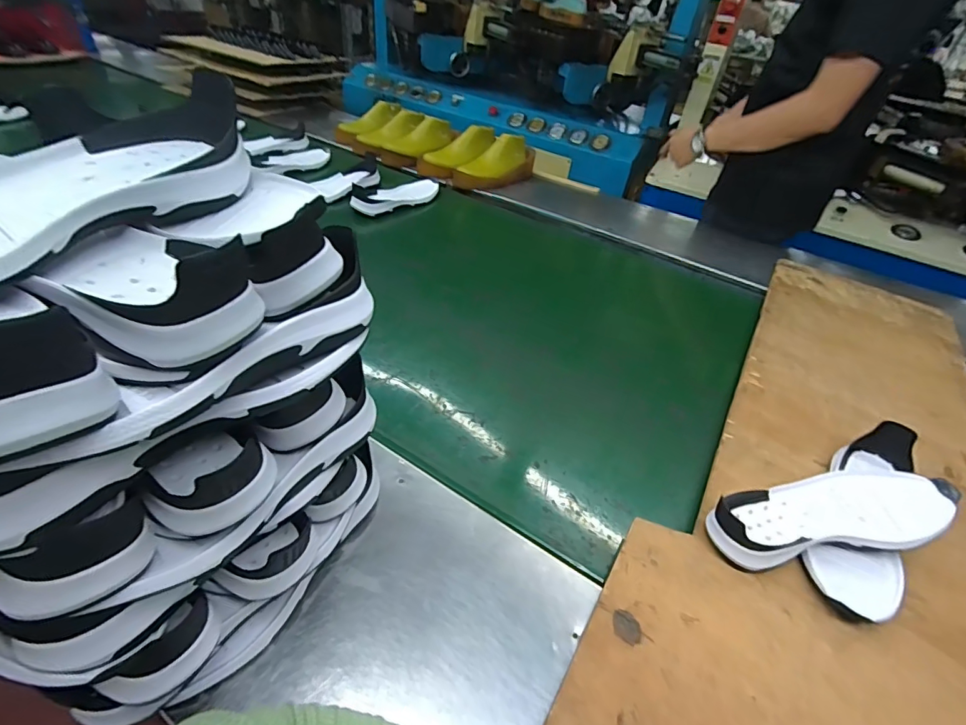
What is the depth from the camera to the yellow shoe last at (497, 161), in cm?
130.5
